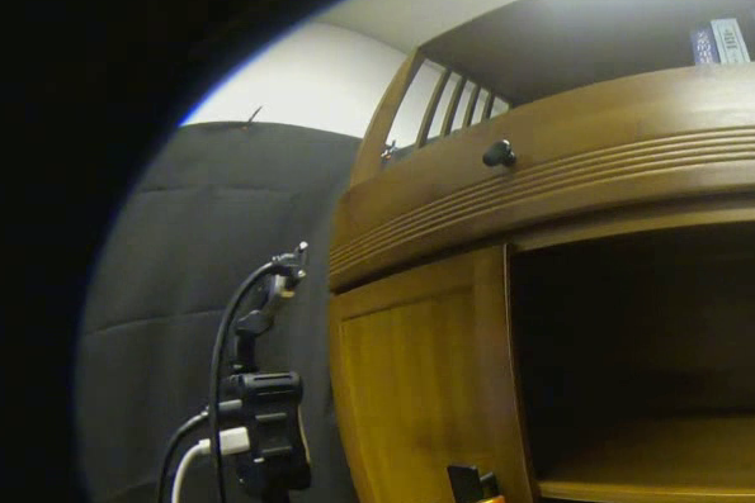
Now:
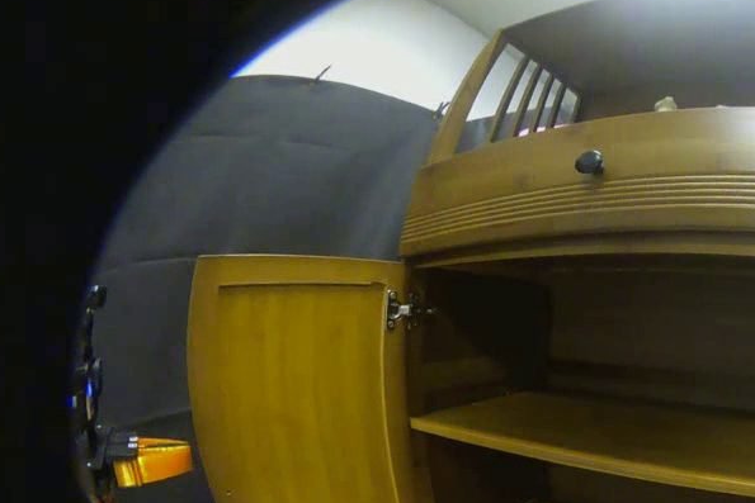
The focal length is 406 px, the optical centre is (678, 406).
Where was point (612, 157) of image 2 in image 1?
[523, 145]
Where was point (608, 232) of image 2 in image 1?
[528, 225]
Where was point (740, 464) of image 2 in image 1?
[724, 469]
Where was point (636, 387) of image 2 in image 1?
[608, 397]
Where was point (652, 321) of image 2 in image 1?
[614, 324]
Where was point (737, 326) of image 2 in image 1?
[705, 318]
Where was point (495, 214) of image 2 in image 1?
[414, 228]
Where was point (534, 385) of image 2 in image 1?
hidden
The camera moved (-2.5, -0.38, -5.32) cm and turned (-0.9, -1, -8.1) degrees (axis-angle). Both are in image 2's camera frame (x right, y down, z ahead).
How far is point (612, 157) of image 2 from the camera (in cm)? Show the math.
In image 1: (523, 145)
Lens distortion: too large to triangulate
Depth by eye: about 29.8 cm
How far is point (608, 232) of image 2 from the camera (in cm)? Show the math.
In image 1: (528, 225)
Lens distortion: too large to triangulate
Depth by eye: about 31.3 cm
